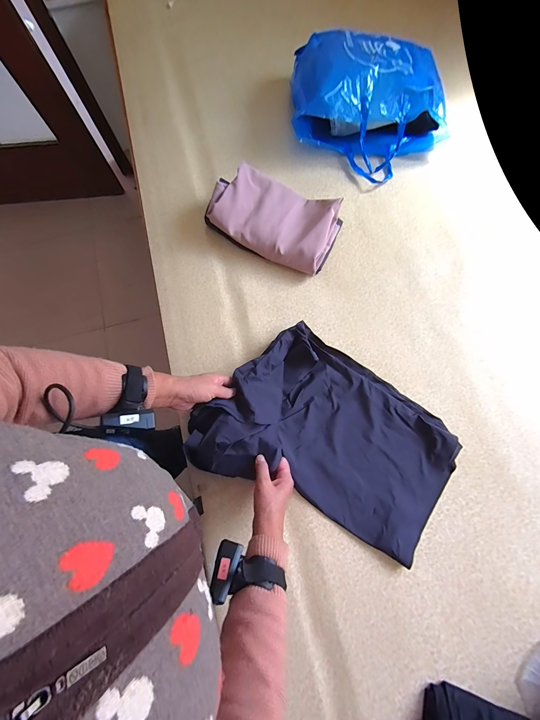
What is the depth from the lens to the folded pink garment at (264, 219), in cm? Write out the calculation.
Opposite edges: (212, 193), (336, 239)
Physical size across the view: about 31.6 cm
Size in pixels = sqrt((336 - 212)^2 + (239 - 193)^2) = 132 px
Focal length: about 290 px
Depth = focal length * physical size / size in pixels = 290 * 31.6 / 132 = 69.4 cm
